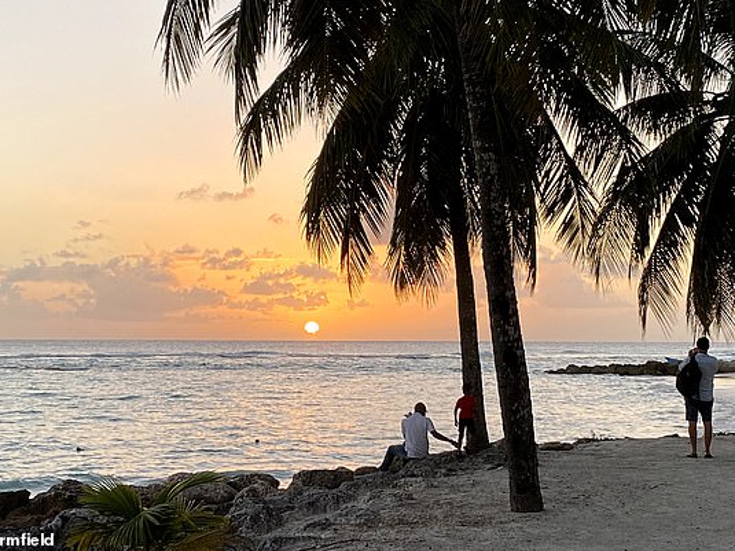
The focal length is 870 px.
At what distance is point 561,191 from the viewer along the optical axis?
14227 mm

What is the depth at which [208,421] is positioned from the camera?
31839 mm

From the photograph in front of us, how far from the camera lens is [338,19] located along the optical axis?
9.23 metres

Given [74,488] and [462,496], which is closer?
[462,496]

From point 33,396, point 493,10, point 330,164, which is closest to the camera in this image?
point 493,10

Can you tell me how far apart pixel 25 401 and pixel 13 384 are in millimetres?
14090

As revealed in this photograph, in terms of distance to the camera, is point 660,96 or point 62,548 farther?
point 660,96

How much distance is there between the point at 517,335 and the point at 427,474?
3.94 meters

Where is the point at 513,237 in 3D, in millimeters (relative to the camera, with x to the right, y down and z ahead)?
(2413, -638, 14522)

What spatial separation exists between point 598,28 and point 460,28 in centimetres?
140

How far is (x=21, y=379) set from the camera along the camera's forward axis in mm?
57192

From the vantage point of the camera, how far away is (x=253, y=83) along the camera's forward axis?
8.47 meters

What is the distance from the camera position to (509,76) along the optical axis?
9.33m

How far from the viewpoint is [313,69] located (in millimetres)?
9434

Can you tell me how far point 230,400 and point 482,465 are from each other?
29530 millimetres

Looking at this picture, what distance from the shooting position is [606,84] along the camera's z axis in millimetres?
10957

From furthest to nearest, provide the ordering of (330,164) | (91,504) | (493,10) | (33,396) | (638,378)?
(638,378)
(33,396)
(330,164)
(493,10)
(91,504)

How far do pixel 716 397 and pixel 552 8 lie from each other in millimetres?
37400

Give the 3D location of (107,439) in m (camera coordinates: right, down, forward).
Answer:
(-8.02, 5.05, 26.75)

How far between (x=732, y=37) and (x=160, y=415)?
83.4 ft

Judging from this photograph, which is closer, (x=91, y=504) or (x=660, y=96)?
(x=91, y=504)

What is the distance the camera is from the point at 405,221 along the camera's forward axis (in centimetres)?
1493

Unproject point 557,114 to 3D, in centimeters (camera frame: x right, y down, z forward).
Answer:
(271, -230, 1254)
